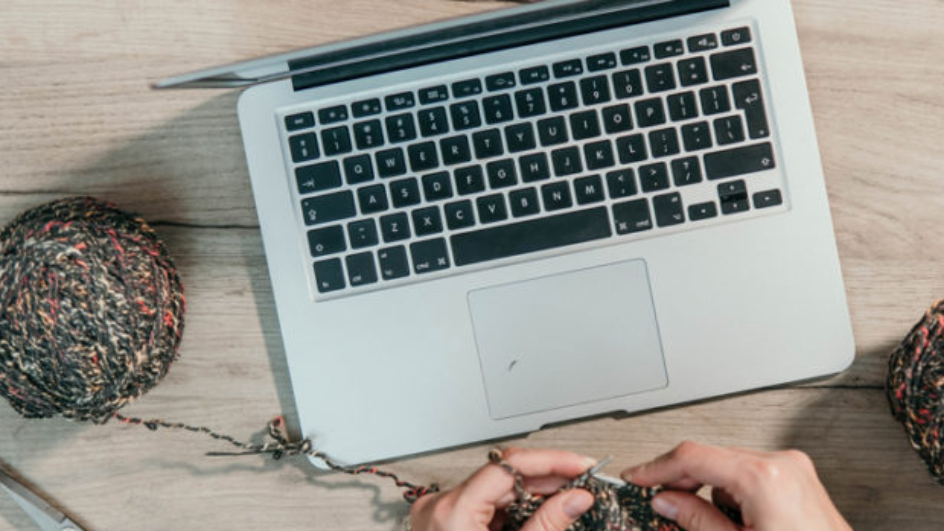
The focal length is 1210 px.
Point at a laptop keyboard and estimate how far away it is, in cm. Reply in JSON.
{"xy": [533, 158], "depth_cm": 70.2}
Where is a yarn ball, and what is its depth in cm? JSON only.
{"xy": [72, 311], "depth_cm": 64.2}
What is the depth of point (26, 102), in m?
0.73
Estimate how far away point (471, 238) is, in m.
0.70
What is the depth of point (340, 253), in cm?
70.6
